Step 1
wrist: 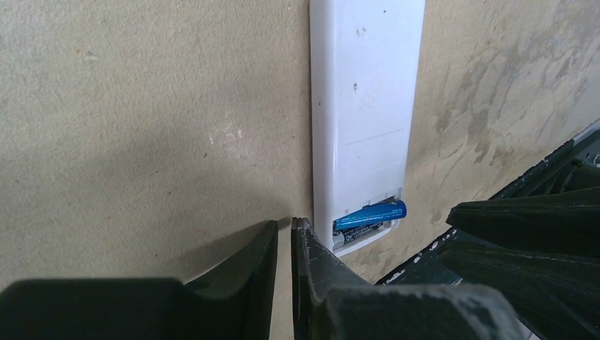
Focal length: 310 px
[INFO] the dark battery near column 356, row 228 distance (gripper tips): 1.6 in
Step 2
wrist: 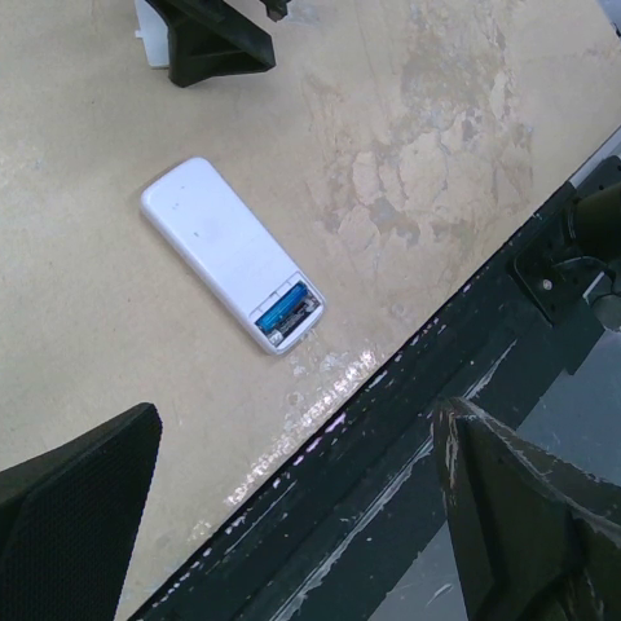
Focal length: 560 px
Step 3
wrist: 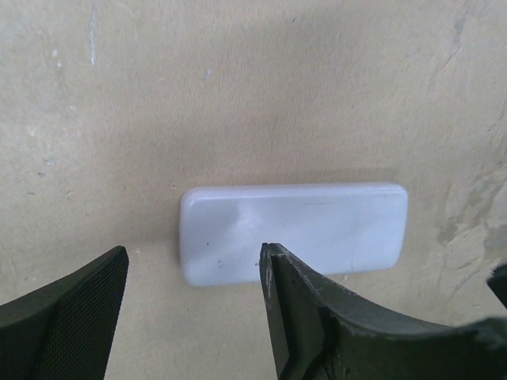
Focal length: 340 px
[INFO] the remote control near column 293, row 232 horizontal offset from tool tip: right: 2.0 in
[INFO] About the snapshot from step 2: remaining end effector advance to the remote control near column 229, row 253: 7.3 in
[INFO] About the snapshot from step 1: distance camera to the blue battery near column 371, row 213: 6.3 in
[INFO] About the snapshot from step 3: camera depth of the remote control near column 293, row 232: 7.4 in
